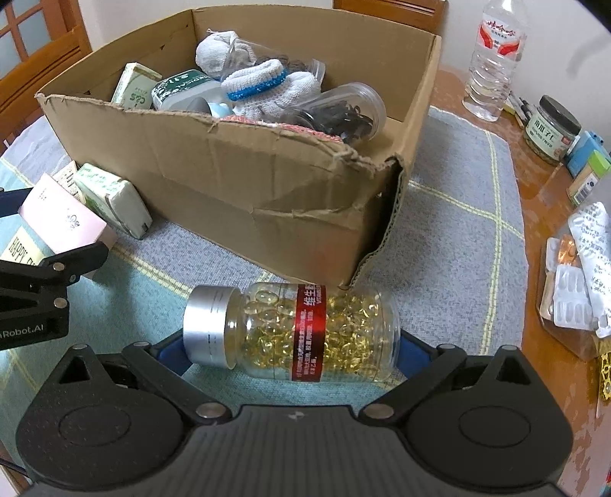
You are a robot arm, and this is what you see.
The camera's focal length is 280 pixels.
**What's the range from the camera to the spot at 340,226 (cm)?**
Around 9.6 cm.

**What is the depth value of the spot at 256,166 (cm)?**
About 8.7 cm.

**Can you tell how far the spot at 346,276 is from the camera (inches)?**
It's 5.0 in away.

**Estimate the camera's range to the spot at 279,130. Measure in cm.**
It's 7.5 cm away.

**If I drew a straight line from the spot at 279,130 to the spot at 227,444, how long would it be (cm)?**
My estimate is 7.9 cm.

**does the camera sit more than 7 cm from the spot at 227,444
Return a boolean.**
false

